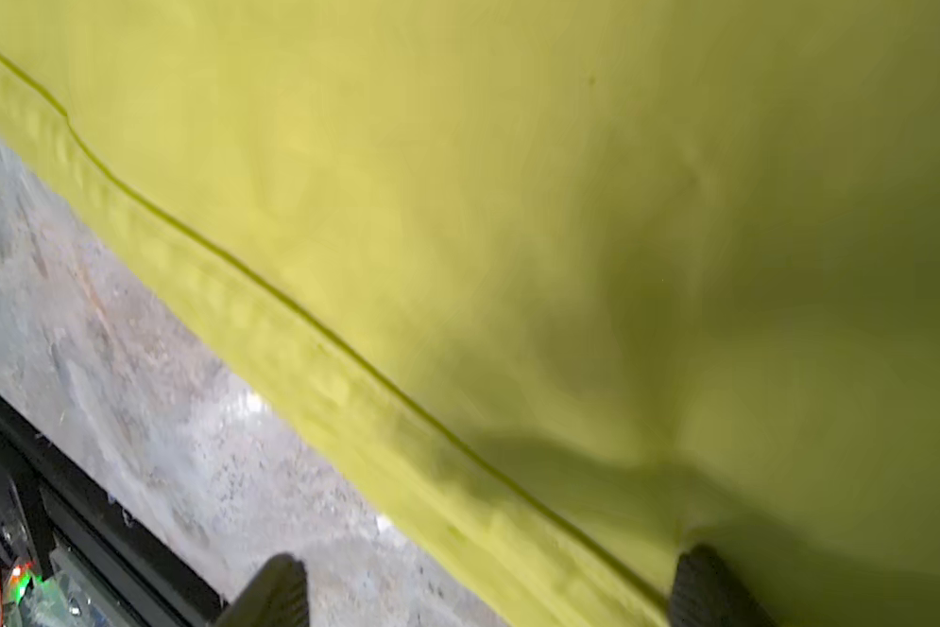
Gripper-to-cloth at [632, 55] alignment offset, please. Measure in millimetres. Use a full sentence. In its own frame, the gripper should go toward the cloth at [632, 55] by 19 mm right and 70 mm up.
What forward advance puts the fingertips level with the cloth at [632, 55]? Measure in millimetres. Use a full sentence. The approach depth from the fingertips to the cloth at [632, 55] is about 16 mm.
